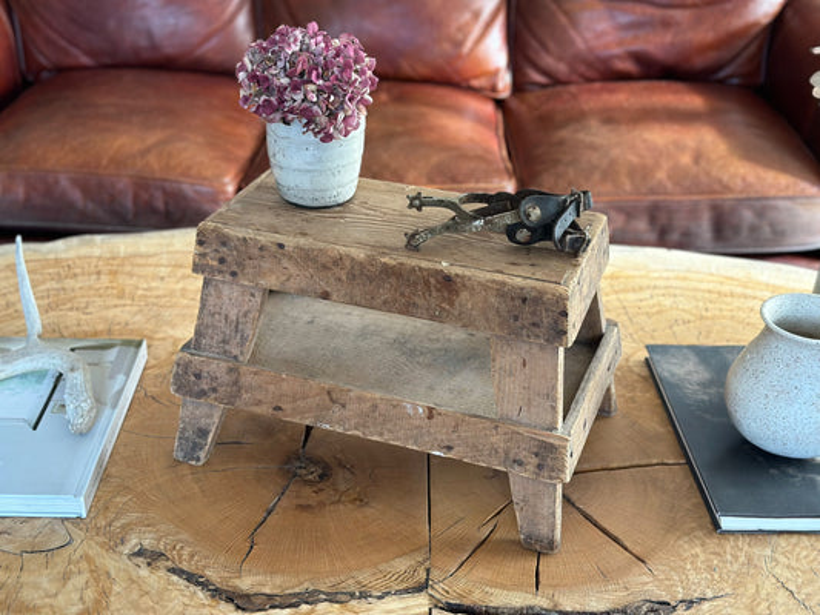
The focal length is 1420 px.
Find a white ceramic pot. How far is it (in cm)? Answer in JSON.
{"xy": [314, 165], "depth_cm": 138.4}
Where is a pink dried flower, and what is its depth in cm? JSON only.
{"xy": [308, 80], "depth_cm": 133.2}
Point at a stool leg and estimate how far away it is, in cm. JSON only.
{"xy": [537, 411], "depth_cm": 133.5}
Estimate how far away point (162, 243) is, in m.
1.802
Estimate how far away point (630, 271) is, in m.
1.766
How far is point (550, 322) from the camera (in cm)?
129.5
